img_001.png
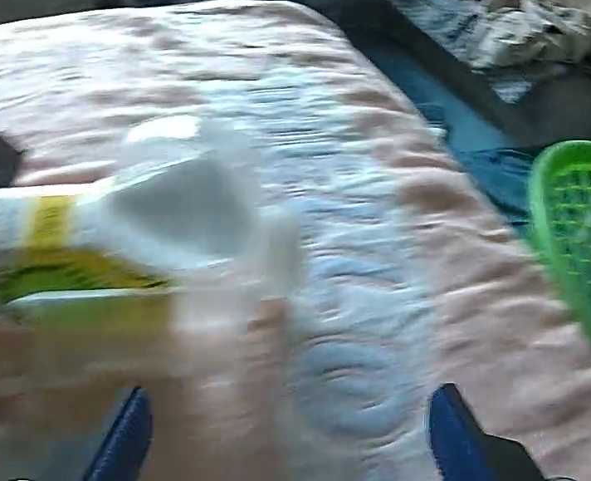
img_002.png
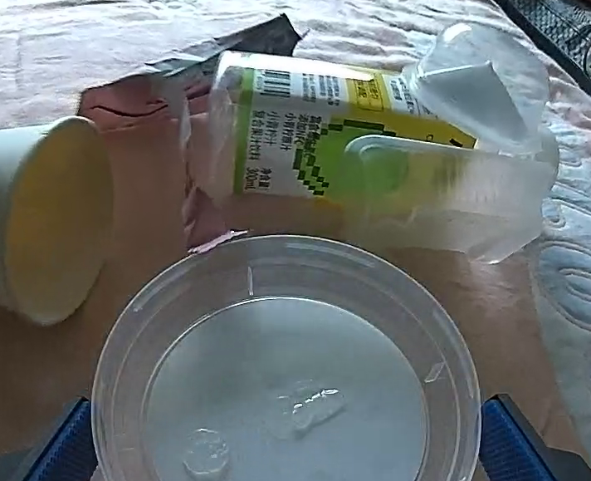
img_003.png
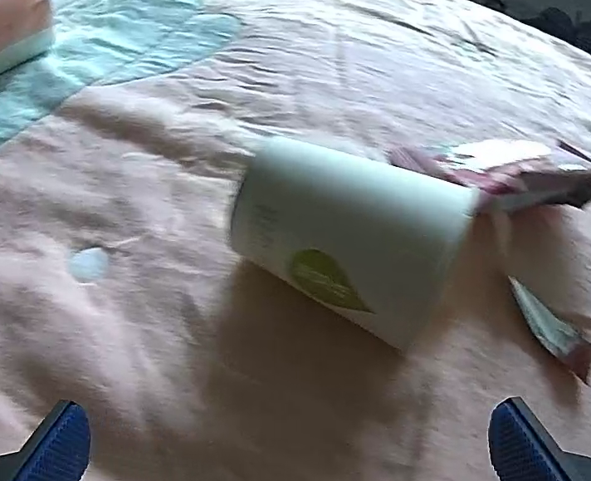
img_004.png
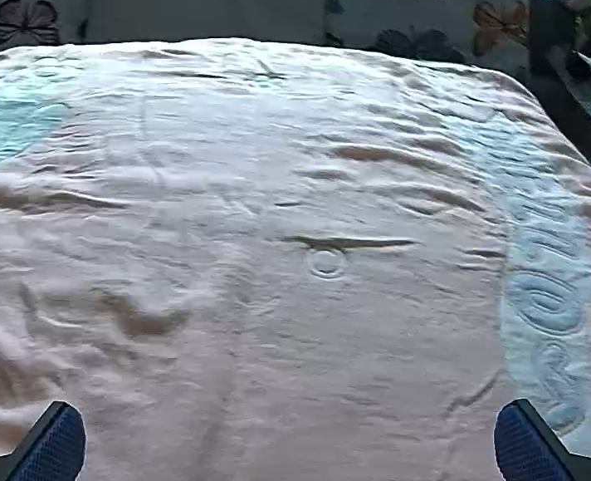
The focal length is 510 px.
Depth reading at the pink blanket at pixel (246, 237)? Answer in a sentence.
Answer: I'd estimate 318 millimeters.
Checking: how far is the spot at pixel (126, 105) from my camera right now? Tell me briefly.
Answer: Close to 457 millimeters.
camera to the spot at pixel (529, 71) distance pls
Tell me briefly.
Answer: Roughly 1251 millimeters.
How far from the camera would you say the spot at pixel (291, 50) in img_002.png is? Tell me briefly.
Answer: 240 millimeters, roughly.
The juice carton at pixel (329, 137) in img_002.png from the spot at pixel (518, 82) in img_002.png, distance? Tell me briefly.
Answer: 96 millimeters or so.
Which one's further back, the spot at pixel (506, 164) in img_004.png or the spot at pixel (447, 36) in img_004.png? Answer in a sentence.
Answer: The spot at pixel (447, 36) in img_004.png is more distant.
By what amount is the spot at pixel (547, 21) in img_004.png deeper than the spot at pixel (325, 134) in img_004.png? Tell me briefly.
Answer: Roughly 832 millimeters farther from the camera.
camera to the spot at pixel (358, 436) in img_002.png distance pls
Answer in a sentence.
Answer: The depth is 116 millimeters.
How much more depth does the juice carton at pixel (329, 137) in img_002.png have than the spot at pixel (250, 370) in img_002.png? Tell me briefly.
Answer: 78 millimeters farther.
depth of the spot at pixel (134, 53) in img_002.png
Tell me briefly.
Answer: Looks like 308 millimeters.
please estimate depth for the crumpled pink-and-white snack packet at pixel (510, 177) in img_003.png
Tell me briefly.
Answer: About 241 millimeters.
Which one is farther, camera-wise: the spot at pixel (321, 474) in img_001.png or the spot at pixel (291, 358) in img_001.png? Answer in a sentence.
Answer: The spot at pixel (291, 358) in img_001.png is the more distant one.
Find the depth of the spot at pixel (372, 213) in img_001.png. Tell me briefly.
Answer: Somewhere near 288 millimeters.
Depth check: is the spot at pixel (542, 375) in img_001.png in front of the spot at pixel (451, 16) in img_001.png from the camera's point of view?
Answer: Yes.
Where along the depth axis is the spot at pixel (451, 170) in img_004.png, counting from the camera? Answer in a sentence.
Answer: That's 406 millimeters.
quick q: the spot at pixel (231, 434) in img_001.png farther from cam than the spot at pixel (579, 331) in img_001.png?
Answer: No.
